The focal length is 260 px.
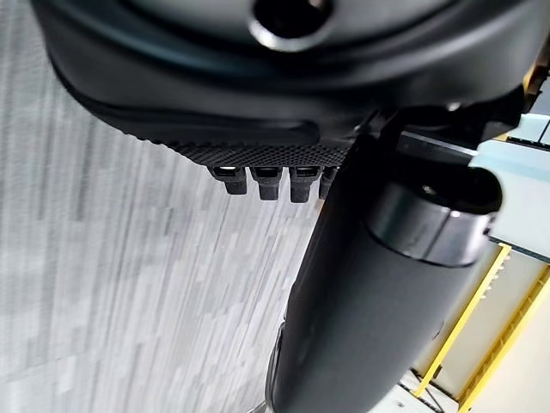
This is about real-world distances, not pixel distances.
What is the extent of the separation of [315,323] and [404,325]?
0.064ft

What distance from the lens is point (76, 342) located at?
68.8 cm

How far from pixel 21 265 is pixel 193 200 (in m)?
0.400

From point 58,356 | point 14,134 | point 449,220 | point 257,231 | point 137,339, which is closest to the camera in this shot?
point 449,220

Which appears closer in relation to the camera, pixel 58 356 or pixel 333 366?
pixel 333 366

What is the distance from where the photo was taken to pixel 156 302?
0.831 m

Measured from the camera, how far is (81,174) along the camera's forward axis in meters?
0.546

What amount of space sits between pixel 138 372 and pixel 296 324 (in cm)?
108.0

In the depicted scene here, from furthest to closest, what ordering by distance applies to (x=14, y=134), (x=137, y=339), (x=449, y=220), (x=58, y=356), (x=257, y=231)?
(x=257, y=231)
(x=137, y=339)
(x=58, y=356)
(x=14, y=134)
(x=449, y=220)

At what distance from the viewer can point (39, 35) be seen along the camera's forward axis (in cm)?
41.6

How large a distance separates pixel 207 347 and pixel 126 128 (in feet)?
4.023

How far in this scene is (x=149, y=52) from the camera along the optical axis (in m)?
0.045

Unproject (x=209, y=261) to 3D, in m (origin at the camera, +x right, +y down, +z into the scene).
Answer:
(-0.281, 0.159, 0.928)

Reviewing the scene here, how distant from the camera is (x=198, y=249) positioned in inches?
34.48

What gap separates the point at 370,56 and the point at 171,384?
127.9 cm

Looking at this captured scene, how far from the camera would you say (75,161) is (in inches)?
20.86

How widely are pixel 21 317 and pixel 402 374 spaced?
82.0 centimetres

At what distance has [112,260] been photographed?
0.672 meters

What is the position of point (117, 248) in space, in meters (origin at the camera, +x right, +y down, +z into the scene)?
(-0.440, 0.081, 0.670)

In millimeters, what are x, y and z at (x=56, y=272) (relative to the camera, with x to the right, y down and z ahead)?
(-526, 126, 586)

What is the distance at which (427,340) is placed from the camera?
0.198 ft

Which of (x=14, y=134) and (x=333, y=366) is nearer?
(x=333, y=366)
